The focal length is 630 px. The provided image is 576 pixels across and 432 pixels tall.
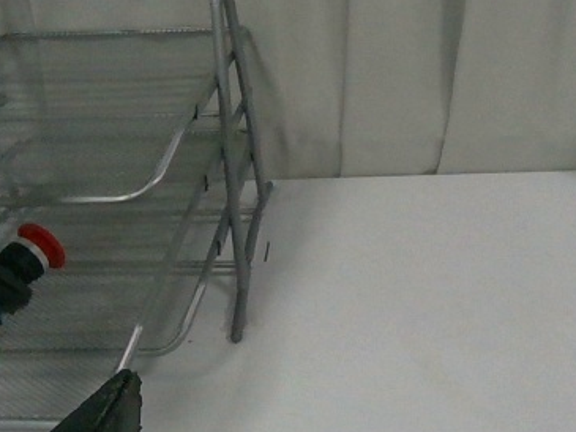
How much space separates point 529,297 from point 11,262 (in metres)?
0.41

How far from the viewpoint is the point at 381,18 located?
64.3 cm

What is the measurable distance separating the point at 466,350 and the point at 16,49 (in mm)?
546

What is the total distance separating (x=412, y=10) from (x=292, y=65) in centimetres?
13.7

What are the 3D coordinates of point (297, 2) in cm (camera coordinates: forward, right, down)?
(64.3, 1.0, -21.7)

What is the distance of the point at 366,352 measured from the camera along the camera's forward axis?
19.39 inches

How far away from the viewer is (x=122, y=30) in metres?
0.66

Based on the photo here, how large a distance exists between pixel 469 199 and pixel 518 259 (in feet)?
0.40

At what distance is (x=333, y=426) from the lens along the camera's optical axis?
0.43m

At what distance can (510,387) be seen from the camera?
0.45 meters

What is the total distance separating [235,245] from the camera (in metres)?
0.55

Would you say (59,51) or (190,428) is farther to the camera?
(59,51)

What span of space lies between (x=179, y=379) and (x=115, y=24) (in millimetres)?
386

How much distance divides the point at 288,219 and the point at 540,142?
1.025 feet

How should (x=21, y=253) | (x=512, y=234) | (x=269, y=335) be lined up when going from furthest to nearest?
(x=512, y=234) > (x=269, y=335) > (x=21, y=253)

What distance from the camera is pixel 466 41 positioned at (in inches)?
25.35

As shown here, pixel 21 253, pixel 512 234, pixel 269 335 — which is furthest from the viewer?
pixel 512 234

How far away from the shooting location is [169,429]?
1.432 feet

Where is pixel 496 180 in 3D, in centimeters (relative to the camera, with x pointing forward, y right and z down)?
(73.3, 24.7, -4.2)

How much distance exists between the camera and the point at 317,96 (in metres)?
0.70

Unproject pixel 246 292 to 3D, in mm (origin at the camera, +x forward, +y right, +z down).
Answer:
(548, -35, 67)

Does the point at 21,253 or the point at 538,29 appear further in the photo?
the point at 538,29

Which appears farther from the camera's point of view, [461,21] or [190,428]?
[461,21]
